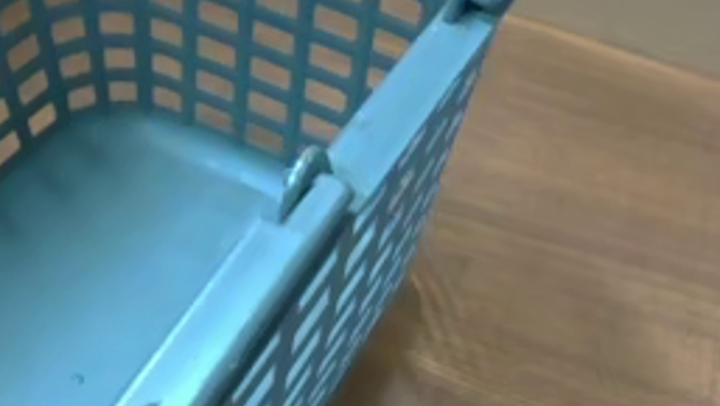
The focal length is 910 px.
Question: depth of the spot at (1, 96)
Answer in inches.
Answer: It's about 20.5 inches away.

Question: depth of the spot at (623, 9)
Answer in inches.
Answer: It's about 28.8 inches away.

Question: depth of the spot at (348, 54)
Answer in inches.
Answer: It's about 19.5 inches away.

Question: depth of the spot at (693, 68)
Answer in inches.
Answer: It's about 29.1 inches away.

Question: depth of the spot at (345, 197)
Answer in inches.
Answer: It's about 7.9 inches away.

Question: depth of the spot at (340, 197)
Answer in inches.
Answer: It's about 7.9 inches away.

